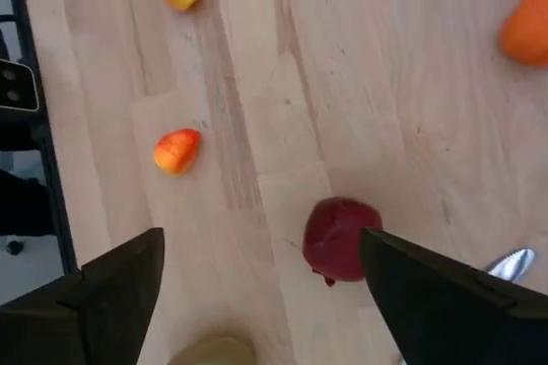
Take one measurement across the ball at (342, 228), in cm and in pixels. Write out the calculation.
Physical size ~ 4.6 cm
Edge pixels: (324, 277), (354, 199)
Apparent size = sqrt((354 - 324)**2 + (277 - 199)**2) = 84 px
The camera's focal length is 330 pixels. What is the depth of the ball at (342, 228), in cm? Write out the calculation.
Distance = focal length * physical size / apparent size = 330 * 4.6 / 84 = 18.1 cm
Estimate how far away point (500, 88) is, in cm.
17.3
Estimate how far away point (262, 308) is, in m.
0.23
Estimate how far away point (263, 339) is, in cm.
23.2
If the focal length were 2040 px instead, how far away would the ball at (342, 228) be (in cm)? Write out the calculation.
Distance = focal length * physical size / apparent size = 2040 * 4.6 / 84 = 111.7 cm
